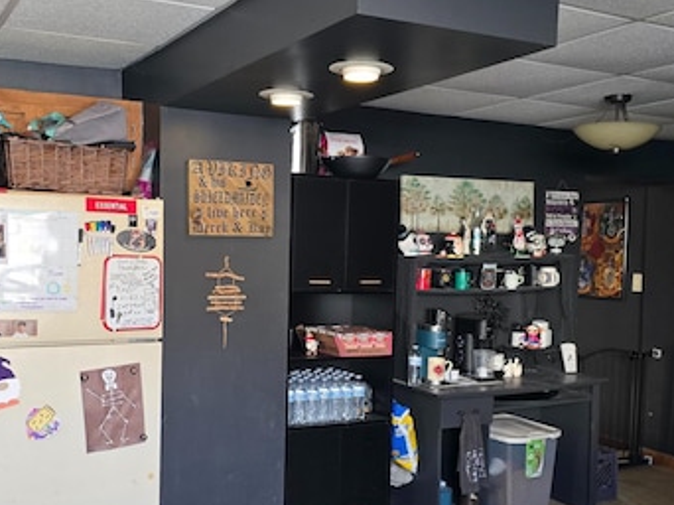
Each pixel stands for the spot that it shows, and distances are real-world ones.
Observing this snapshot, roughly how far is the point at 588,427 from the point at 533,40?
10.3 ft

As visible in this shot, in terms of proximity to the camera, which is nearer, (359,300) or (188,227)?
(188,227)

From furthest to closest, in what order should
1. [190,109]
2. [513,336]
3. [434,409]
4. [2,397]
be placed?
[513,336] → [434,409] → [190,109] → [2,397]

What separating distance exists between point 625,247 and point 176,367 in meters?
3.68

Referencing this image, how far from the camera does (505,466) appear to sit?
455 centimetres

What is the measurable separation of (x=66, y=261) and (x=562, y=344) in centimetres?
338

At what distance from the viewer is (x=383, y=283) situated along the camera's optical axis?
4.28 m

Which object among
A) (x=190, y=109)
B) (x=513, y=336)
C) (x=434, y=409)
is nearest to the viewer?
(x=190, y=109)

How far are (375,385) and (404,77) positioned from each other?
1.93 meters

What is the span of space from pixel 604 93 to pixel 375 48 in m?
2.34

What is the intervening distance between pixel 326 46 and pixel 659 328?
14.0ft

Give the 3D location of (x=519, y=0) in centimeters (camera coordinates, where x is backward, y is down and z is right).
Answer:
(-239, -70, 51)

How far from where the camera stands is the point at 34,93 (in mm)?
3487

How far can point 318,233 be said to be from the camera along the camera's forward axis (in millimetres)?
4065

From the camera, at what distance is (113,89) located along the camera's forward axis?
375cm

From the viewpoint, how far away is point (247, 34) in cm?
270

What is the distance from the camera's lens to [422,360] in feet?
15.1

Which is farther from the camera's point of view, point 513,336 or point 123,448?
point 513,336

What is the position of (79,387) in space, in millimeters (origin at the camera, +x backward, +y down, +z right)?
(-3112, 514, -979)

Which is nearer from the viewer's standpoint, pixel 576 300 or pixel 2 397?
pixel 2 397

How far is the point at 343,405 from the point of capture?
162 inches

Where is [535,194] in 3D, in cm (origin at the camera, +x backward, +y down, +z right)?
(-569, -39, 132)

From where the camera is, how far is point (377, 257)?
426cm
